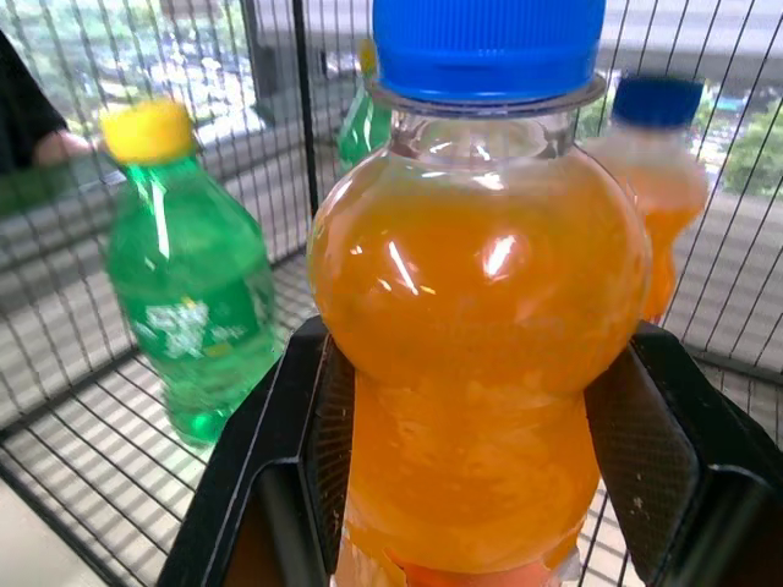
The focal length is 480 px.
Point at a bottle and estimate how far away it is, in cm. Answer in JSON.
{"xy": [189, 265], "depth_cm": 18.7}
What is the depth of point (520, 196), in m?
0.065
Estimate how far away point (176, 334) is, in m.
0.192
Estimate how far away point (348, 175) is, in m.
0.080
